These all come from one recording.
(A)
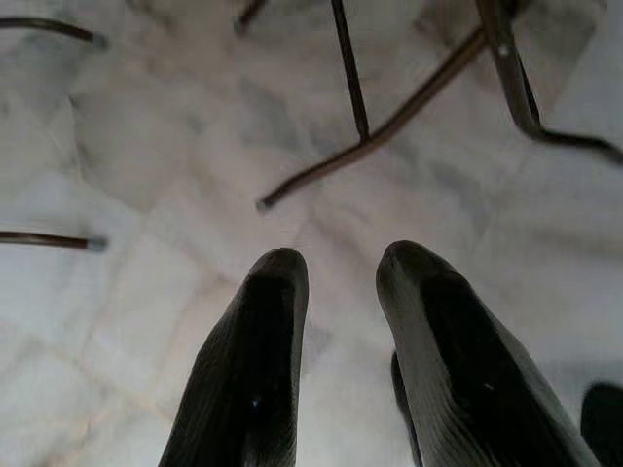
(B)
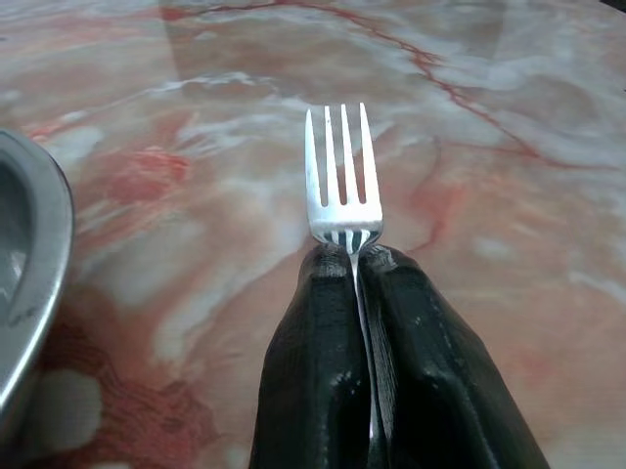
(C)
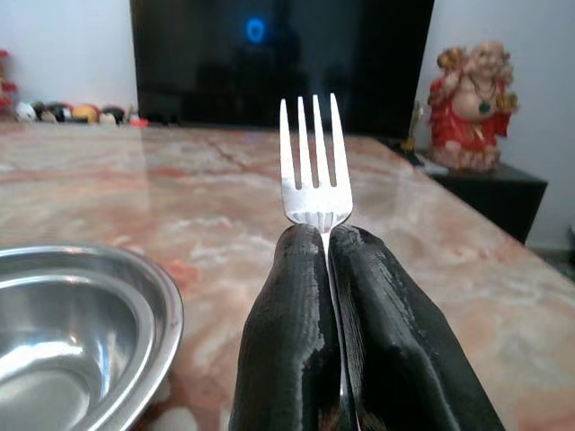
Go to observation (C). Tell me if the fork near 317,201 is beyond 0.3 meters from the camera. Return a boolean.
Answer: false
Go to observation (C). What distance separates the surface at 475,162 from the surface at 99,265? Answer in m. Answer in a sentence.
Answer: A straight line from the surface at 475,162 to the surface at 99,265 would be 1.394 meters long.
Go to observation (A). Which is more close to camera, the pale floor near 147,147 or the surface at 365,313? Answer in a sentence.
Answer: Of the pale floor near 147,147 and the surface at 365,313, the lower depth value goes to the surface at 365,313.
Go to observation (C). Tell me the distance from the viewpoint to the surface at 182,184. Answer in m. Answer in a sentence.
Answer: The photo places the surface at 182,184 at a depth of 0.486 meters.
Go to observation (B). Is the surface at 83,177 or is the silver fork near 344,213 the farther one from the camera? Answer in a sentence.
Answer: Checking the surface at 83,177 against the silver fork near 344,213, the farther from the camera turns out to be the surface at 83,177.
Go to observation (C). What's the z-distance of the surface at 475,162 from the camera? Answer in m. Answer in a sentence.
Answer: The surface at 475,162 lies at roughly 1.329 meters from the camera.
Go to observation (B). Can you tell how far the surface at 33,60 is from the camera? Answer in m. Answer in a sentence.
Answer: As far as I can tell, the surface at 33,60 is 0.296 meters from the camera.
